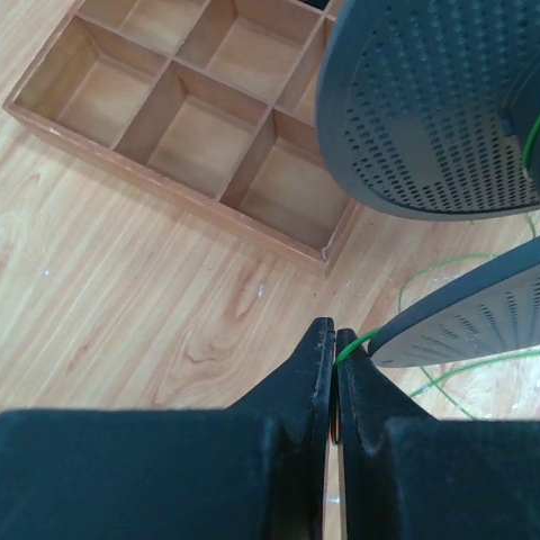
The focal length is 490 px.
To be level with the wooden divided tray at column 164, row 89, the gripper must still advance 256 mm.
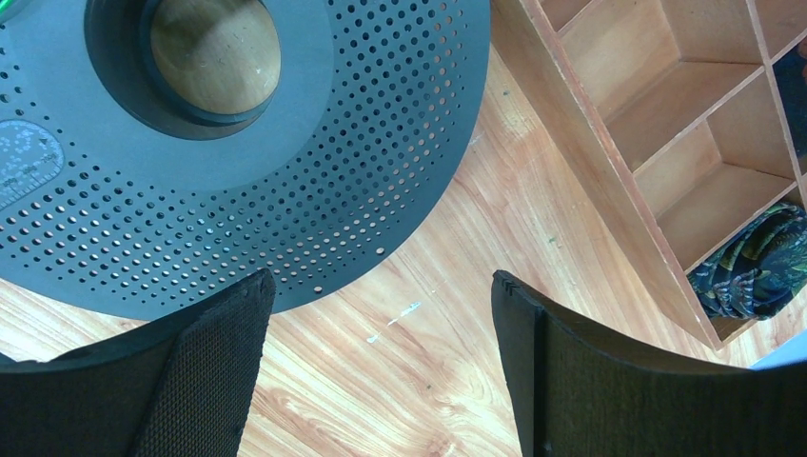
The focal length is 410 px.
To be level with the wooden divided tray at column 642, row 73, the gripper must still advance 138 mm.
